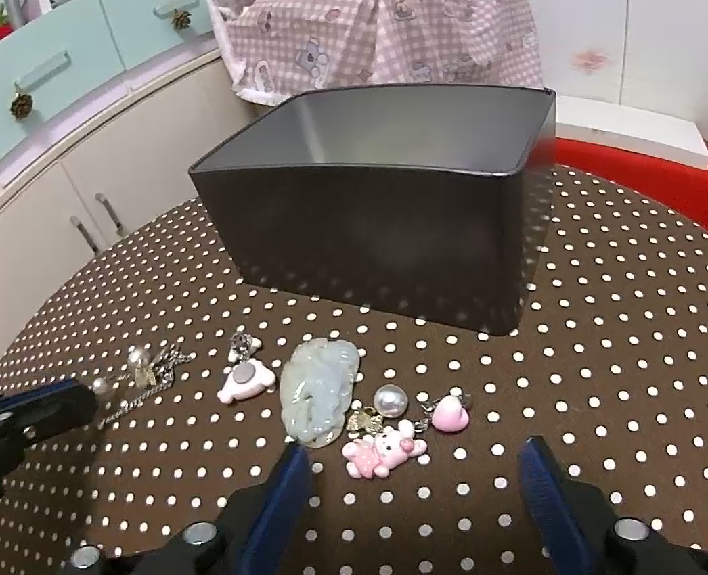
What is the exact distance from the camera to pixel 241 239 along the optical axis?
0.630ft

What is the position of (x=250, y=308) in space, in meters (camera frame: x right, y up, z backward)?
(-0.051, -0.009, -0.203)

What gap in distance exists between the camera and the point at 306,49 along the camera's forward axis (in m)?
0.77

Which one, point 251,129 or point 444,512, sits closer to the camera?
point 444,512

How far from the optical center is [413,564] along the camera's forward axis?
100 millimetres

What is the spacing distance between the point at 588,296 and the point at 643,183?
1079 millimetres

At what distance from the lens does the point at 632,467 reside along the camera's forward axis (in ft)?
0.33

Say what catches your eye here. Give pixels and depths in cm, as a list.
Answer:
- jade pendant [318, 399]: 14.3 cm
- pink charms [382, 450]: 12.3 cm
- dotted table [655, 386]: 11.8 cm

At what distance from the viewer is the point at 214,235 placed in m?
0.27

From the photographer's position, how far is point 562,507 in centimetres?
7.3

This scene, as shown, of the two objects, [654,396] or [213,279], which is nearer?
[654,396]

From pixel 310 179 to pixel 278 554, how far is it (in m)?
0.12

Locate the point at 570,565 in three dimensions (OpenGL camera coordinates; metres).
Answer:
(0.042, -0.054, -0.061)

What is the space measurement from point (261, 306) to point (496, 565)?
152 mm

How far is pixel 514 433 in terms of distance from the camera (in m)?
0.12

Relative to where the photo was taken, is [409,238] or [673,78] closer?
[409,238]

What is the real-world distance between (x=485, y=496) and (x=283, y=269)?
5.10 inches

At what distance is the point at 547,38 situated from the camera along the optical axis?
1101 millimetres
